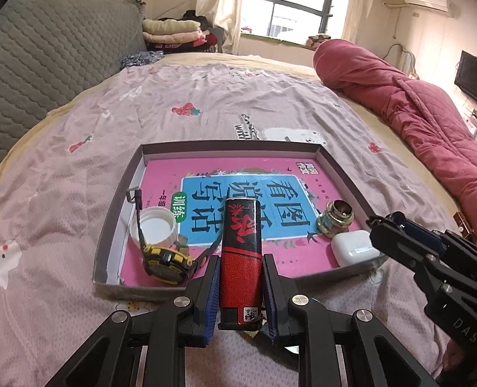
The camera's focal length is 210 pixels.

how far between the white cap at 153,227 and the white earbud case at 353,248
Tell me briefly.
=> roughly 20.9 centimetres
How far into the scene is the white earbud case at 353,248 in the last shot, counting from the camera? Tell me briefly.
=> About 19.1 centimetres from the camera.
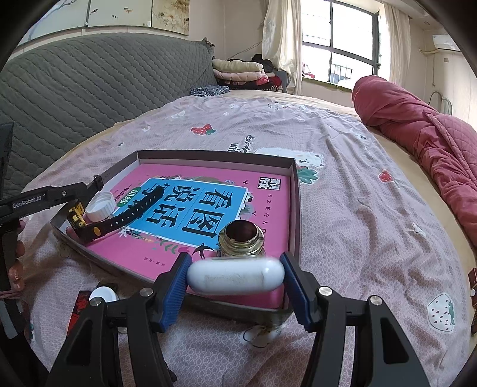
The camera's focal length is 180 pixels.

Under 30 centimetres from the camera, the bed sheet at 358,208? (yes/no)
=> Yes.
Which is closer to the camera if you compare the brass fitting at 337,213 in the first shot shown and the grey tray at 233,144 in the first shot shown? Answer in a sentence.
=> That would be the brass fitting.
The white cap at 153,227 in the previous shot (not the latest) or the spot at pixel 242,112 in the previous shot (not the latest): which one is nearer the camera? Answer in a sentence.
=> The white cap at 153,227 in the previous shot (not the latest) is nearer the lens.
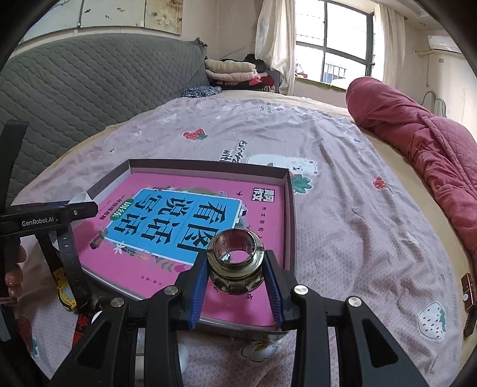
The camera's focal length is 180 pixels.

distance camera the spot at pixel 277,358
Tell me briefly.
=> 10.2 centimetres, roughly.
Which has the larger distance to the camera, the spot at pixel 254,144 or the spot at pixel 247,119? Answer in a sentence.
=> I think the spot at pixel 247,119.
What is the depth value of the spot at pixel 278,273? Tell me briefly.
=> Close to 8.9 centimetres.
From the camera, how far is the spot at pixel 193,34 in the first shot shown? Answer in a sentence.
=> I'd estimate 135.8 centimetres.
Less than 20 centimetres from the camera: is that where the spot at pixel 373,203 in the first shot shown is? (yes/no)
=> No.
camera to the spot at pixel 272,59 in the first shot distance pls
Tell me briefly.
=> Maybe 241.9 centimetres.
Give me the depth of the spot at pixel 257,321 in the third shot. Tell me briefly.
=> Roughly 12.5 centimetres.
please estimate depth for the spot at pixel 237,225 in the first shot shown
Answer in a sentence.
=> It's 12.2 centimetres away.
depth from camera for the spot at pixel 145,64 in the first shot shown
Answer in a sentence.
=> I'd say 103.1 centimetres.
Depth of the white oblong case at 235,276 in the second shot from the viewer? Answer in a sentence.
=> That's 9.4 centimetres.
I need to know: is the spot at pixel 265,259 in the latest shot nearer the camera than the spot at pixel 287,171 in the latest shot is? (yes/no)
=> Yes.
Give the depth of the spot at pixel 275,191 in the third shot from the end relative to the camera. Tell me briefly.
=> Close to 27.9 centimetres.
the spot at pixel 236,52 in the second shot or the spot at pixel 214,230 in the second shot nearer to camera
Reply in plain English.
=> The spot at pixel 214,230 in the second shot, I think.
